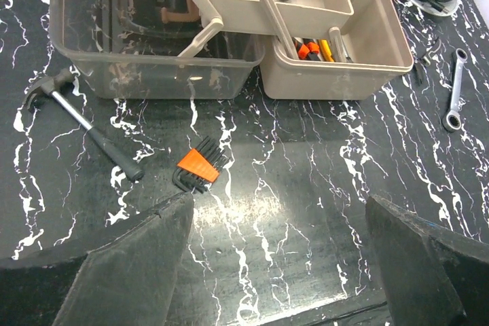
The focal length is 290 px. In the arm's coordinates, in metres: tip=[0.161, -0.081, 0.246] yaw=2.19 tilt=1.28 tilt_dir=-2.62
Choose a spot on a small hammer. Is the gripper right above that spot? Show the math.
Small hammer: at (47, 86)
Going straight down, the gripper lands at: (220, 249)
Gap right in the picture ≈ -0.223 m
Gap up in the picture ≈ 0.181 m
Picture right, in the arm's axes = (cos(yaw), sin(yaw)) = (cos(2.19), sin(2.19)) = (-0.580, 0.814)
Picture up, in the arm's axes = (-sin(yaw), cos(yaw)) = (-0.814, -0.580)
Move = gap right × picture right + gap up × picture up = -0.223 × (-0.580, 0.814) + 0.181 × (-0.814, -0.580) = (-0.018, -0.287) m
Target = tip + move = (0.161, -0.081) + (-0.018, -0.287) = (0.143, -0.368) m
Length of the move = √((-0.018)² + (-0.287)²) = 0.288 m
Lined up (within 0.02 m)? 0.288 ≥ 0.02, so no
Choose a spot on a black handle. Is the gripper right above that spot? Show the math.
Black handle: at (121, 159)
Going straight down, the gripper lands at: (220, 249)
Gap right in the picture ≈ -0.126 m
Gap up in the picture ≈ 0.099 m
Picture right, in the arm's axes = (cos(yaw), sin(yaw)) = (cos(2.19), sin(2.19)) = (-0.580, 0.814)
Picture up, in the arm's axes = (-sin(yaw), cos(yaw)) = (-0.814, -0.580)
Move = gap right × picture right + gap up × picture up = -0.126 × (-0.580, 0.814) + 0.099 × (-0.814, -0.580) = (-0.008, -0.160) m
Target = tip + move = (0.161, -0.081) + (-0.008, -0.160) = (0.153, -0.241) m
Length of the move = √((-0.008)² + (-0.160)²) = 0.160 m
Lined up (within 0.02 m)? 0.160 ≥ 0.02, so no
